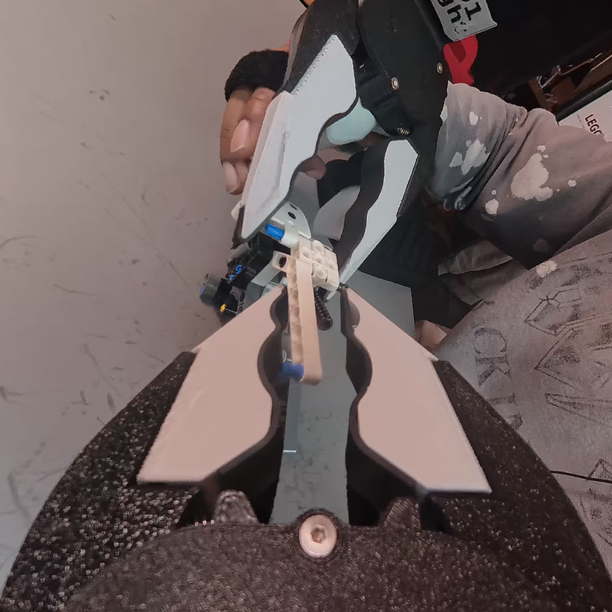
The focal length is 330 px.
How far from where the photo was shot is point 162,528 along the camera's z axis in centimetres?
5.4

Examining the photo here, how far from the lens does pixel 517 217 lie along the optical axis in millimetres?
367

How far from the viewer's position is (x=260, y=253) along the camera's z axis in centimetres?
15.3

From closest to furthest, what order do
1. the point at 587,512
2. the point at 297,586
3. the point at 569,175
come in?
the point at 297,586, the point at 587,512, the point at 569,175

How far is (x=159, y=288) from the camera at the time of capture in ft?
0.63

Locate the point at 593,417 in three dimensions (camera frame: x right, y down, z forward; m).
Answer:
(0.205, 0.081, 0.222)

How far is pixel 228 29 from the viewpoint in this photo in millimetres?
331

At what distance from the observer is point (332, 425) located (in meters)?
0.23

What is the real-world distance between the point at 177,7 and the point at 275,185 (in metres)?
0.27

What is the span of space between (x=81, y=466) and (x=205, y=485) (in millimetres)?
26

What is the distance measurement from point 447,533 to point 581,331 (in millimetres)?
283

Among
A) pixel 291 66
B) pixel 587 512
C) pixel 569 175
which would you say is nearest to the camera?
pixel 291 66

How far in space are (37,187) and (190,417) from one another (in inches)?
6.61

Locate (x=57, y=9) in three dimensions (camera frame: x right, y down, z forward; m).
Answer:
(-0.154, -0.183, 0.219)

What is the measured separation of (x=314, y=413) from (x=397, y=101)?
7.68 inches

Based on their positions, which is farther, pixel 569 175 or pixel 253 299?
pixel 569 175

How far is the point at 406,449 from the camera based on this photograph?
0.220ft

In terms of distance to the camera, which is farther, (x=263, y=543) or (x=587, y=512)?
(x=587, y=512)

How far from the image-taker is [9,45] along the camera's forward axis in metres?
0.19

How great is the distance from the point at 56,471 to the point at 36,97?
0.20 metres

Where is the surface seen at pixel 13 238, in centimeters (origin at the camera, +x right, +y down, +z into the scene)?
(-13.5, -3.0, 15.8)

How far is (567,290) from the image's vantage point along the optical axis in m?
0.28
